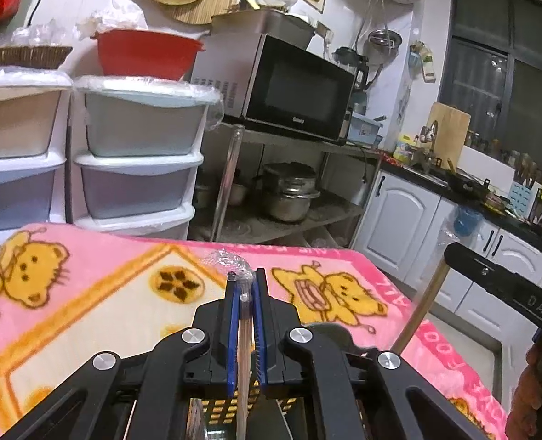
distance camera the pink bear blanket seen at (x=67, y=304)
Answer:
The depth is 30.5 centimetres.
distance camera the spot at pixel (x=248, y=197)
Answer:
The depth is 118.7 centimetres.
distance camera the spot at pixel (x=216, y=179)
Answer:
The depth is 111.4 centimetres.
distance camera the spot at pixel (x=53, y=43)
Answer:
The depth is 36.8 centimetres.
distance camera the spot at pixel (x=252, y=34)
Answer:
The depth is 67.7 centimetres.
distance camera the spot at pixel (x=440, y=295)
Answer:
The depth is 146.9 centimetres.
